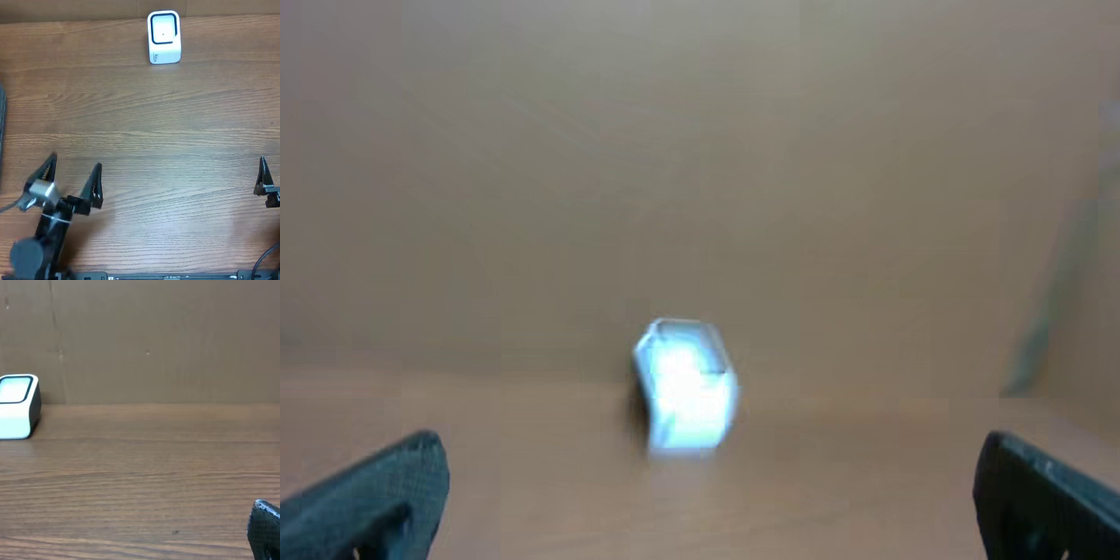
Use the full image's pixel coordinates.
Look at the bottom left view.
How much lateral travel brings the tool tip in line with the scanner at (11,408)? In mm, please.
It's 191 millimeters to the left.
The scanner at (11,408) is how far from the camera? In mm, please.
497 millimeters, roughly.
